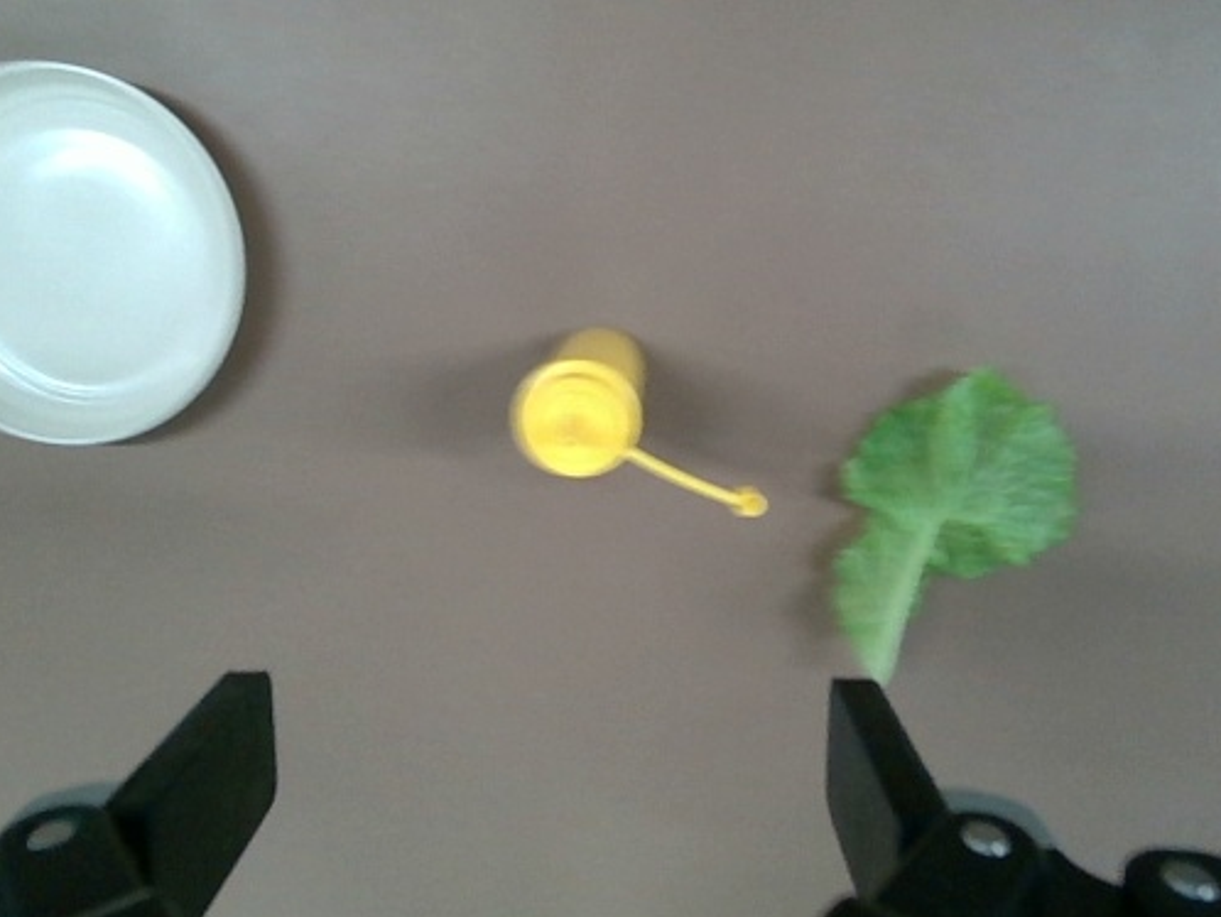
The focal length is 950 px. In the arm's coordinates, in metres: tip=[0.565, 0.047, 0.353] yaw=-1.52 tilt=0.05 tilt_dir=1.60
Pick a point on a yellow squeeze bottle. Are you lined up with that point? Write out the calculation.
Yellow squeeze bottle: pixel (579, 405)
Spot straight below the gripper: (616, 449)
Gap right in the picture: about -0.014 m
Gap up in the picture: about 0.018 m
Picture right, in the arm's axes = (cos(yaw), sin(yaw)) = (cos(-1.52), sin(-1.52)) = (0.051, -0.999)
Picture up, in the arm's axes = (-sin(yaw), cos(yaw)) = (0.999, 0.051)
Move = gap right * picture right + gap up * picture up = -0.014 * (0.051, -0.999) + 0.018 * (0.999, 0.051) = (0.017, 0.015) m
Goal = tip + move = (0.565, 0.047) + (0.017, 0.015) = (0.582, 0.062) m
Distance to move = sqrt(0.017^2 + 0.015^2) = 0.023 m
Lined up (within 0.02 m)? 0.023 >= 0.02, so no
